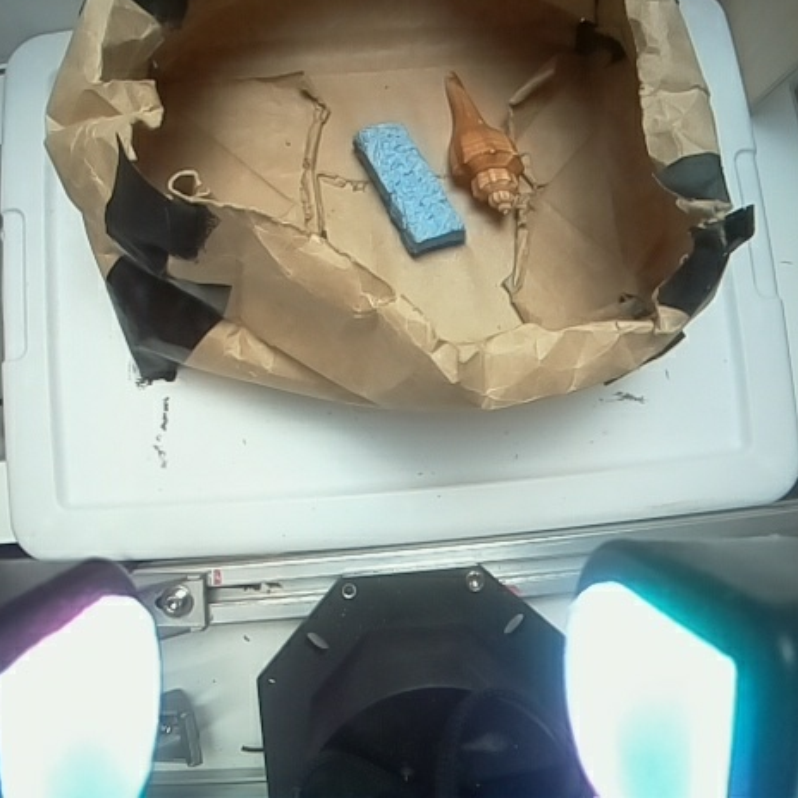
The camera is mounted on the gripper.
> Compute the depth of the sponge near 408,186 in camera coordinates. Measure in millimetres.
290 millimetres.
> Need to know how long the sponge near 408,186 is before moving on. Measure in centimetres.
7.4 centimetres.
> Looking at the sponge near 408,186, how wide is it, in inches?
1.2 inches.
